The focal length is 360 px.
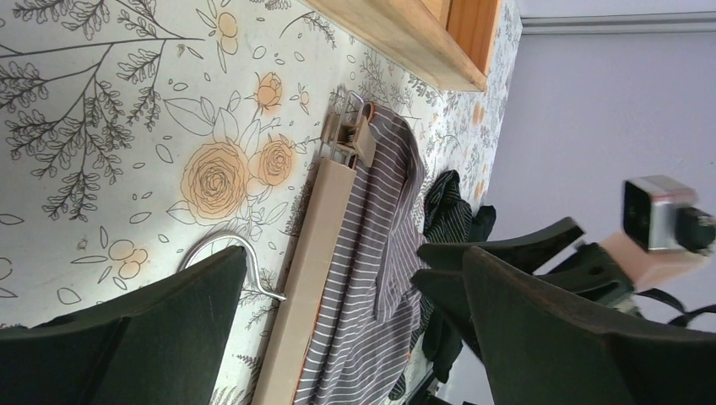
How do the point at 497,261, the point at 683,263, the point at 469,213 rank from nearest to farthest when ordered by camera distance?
1. the point at 497,261
2. the point at 683,263
3. the point at 469,213

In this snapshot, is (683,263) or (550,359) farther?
(683,263)

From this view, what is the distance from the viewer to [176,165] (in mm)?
156

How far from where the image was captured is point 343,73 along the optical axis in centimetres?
24.8

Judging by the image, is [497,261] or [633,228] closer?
[497,261]

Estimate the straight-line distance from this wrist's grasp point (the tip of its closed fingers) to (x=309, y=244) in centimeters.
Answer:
9.2

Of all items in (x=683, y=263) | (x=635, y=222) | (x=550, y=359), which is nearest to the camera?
(x=550, y=359)

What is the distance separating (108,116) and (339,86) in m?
0.15

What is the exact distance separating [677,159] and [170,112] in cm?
90.6

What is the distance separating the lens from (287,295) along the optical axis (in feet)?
0.77

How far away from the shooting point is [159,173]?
15.0 centimetres

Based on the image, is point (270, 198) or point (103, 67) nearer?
point (103, 67)

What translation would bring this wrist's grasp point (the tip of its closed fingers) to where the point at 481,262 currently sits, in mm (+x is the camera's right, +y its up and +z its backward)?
(45, 0, 22)

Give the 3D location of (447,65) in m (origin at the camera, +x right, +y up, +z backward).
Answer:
(0.070, 0.113, -0.291)

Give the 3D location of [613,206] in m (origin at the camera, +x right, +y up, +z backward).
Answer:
(0.537, -0.002, -0.760)

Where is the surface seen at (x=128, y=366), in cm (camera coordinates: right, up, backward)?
(-4.8, -3.3, -7.4)

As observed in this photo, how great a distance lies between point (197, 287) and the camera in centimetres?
10.5

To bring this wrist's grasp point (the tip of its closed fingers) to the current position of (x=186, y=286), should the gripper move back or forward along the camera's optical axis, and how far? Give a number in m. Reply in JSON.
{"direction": "back", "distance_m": 0.050}

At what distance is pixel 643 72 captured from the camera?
73.5 cm

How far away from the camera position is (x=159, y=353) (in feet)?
0.28

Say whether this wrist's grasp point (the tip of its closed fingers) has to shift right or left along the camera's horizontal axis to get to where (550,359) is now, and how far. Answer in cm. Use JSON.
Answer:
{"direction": "right", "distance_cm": 4.6}

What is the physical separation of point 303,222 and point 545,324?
182 millimetres

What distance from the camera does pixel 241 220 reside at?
0.643 feet

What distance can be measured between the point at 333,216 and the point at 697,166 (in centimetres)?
80.5

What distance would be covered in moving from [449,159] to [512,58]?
1.289ft

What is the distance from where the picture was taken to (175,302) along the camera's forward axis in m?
0.09

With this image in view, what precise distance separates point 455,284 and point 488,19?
0.27 meters
